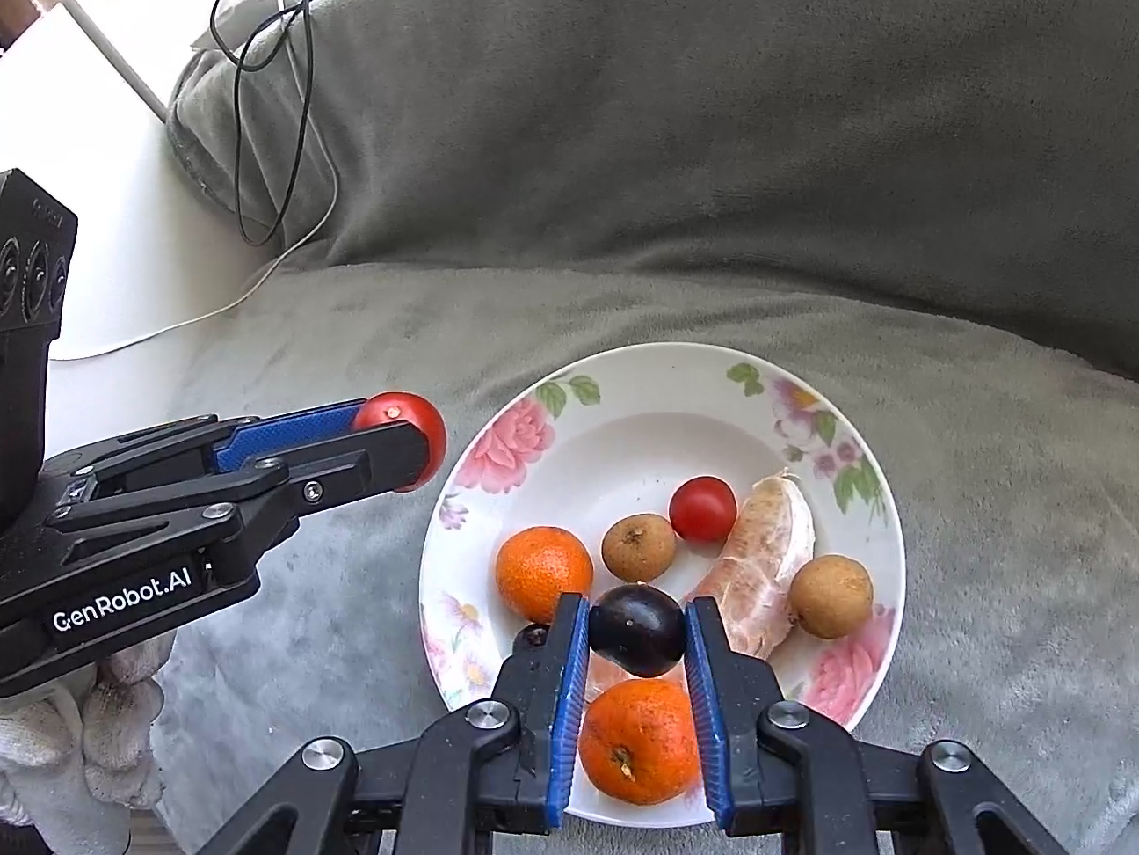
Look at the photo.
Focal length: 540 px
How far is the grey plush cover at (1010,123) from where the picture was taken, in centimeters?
12.6 centimeters
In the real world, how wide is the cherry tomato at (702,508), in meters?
0.025 meters
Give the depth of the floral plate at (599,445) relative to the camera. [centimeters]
22.4 centimeters
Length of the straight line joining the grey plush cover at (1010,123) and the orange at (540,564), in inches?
9.3 inches
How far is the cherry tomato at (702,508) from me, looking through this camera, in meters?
0.193 meters
